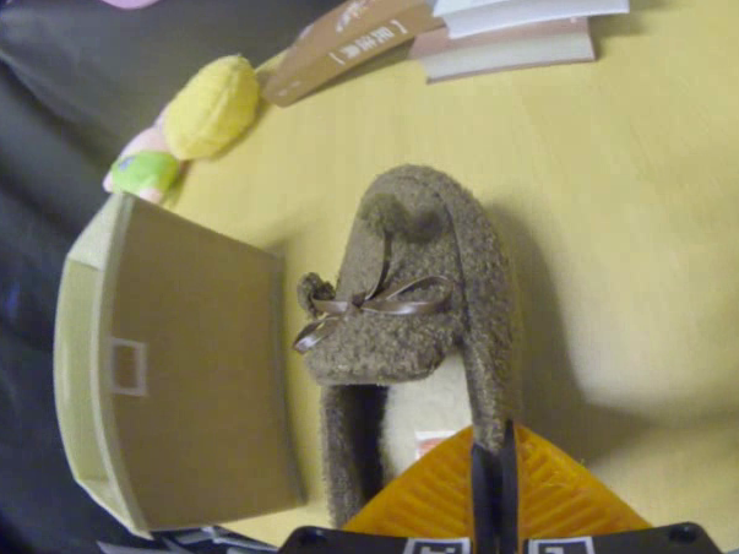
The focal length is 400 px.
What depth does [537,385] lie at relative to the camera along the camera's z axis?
8.73 inches

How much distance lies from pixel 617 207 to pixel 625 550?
239 mm

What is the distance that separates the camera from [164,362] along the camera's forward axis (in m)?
0.256

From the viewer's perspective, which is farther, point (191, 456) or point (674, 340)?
point (191, 456)

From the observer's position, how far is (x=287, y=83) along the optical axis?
459mm

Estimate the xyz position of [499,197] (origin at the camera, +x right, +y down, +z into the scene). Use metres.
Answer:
(0.092, -0.067, 0.276)

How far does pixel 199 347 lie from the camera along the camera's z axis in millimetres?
287

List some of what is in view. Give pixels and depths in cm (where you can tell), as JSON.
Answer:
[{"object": "storage box", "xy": [174, 373], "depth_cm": 26.0}, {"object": "shoe", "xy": [413, 311]}, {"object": "yellow plush toy", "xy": [200, 121], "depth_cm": 49.7}]

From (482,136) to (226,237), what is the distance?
238 millimetres

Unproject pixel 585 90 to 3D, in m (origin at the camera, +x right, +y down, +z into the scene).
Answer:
(0.162, -0.180, 0.261)

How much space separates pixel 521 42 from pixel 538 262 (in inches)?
8.99

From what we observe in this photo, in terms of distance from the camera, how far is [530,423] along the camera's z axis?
0.218 metres

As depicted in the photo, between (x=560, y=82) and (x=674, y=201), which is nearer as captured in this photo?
(x=674, y=201)

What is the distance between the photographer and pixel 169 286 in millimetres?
280

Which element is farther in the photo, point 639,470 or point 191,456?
point 191,456

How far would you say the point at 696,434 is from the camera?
15.8 cm

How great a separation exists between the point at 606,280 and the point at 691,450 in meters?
0.136

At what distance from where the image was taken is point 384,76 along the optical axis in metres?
0.407
